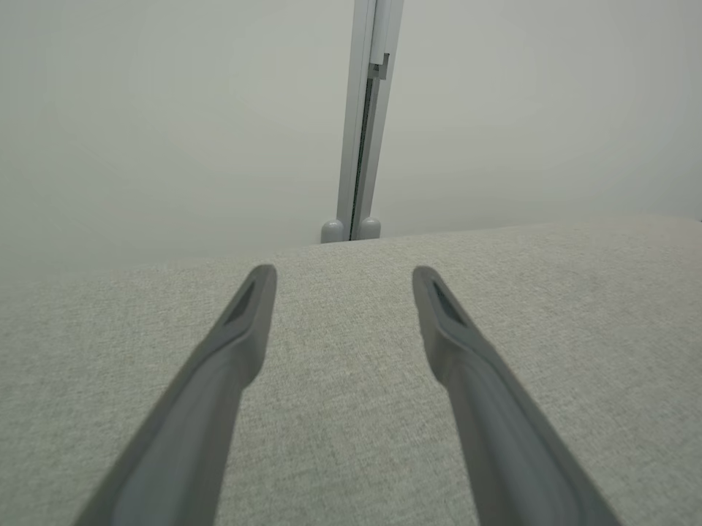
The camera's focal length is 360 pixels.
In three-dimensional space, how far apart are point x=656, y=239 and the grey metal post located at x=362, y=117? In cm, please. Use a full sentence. Going straight from point x=656, y=239 to the grey metal post located at x=362, y=117 covers 41.1 cm.
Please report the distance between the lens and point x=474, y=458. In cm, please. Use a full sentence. Point x=474, y=458 appears at a camera distance of 6.5 cm.
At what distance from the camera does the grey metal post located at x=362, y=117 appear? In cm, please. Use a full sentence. The depth at the grey metal post located at x=362, y=117 is 54.8 cm.
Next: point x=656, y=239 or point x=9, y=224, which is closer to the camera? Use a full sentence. Point x=656, y=239 and point x=9, y=224 differ in depth, and the closer of them is point x=656, y=239.
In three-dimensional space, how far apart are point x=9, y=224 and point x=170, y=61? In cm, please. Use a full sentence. Point x=9, y=224 and point x=170, y=61 sit about 31.1 cm from each other.
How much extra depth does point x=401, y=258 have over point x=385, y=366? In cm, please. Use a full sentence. The depth of point x=401, y=258 exceeds that of point x=385, y=366 by 10.8 cm.
